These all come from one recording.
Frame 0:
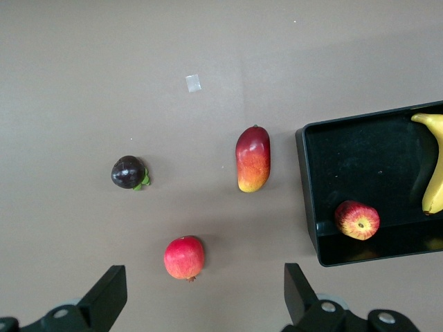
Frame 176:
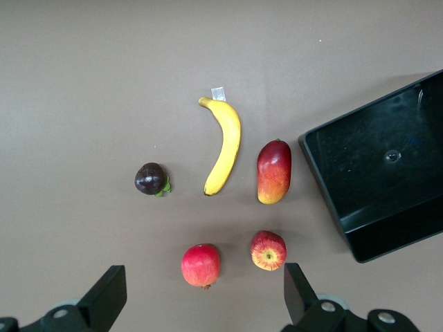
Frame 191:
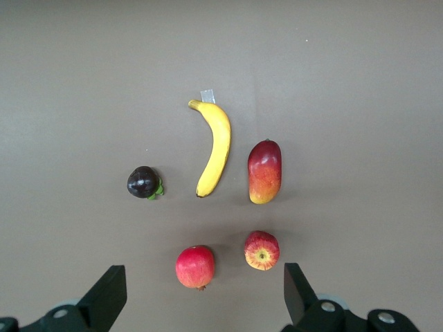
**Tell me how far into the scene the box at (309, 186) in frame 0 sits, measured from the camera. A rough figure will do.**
It's roughly 440 mm from the lens.

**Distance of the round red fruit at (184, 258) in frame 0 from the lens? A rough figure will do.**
I'd say 493 mm.

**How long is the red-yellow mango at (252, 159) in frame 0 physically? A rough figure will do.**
Roughly 117 mm.

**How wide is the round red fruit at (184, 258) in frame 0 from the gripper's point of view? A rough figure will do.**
79 mm

